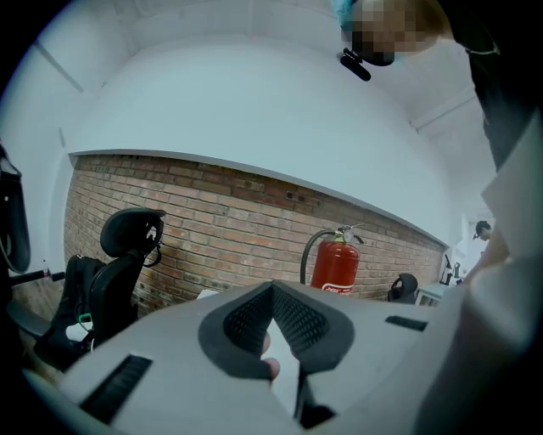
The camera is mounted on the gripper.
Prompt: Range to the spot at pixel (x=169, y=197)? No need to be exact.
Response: Around 0.63 m.

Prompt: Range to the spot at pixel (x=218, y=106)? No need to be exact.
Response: Around 0.54 m.

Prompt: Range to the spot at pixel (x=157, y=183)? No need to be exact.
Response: Around 0.62 m.

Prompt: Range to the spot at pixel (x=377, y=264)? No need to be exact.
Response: Around 0.83 m.

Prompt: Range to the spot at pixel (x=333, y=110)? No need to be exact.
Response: Around 0.65 m.

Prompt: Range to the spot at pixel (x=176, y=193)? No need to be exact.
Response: Around 0.64 m.

